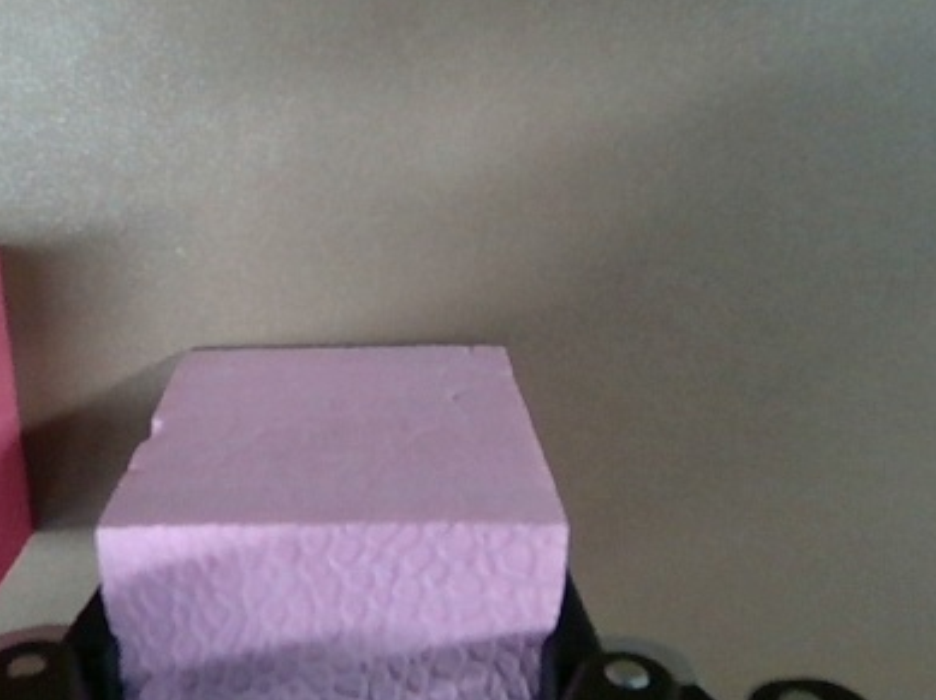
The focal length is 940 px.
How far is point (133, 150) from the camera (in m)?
0.167
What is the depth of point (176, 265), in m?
0.172
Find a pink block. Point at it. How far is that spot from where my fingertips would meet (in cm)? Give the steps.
Where the fingertips would meet: pixel (346, 610), depth ≈ 16.4 cm
Pink block: pixel (335, 530), depth ≈ 11.9 cm
Forward = object depth − fingertip depth = 11.9 − 16.4 = -4.5 cm
Right of the fingertips ≈ 0.2 cm
Down from the fingertips ≈ -2.7 cm
Distance = √(forward² + right² + down²) = √((-4.5)² + 0.2² + (-2.7)²) = 5.3 cm
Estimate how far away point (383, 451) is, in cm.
13.9
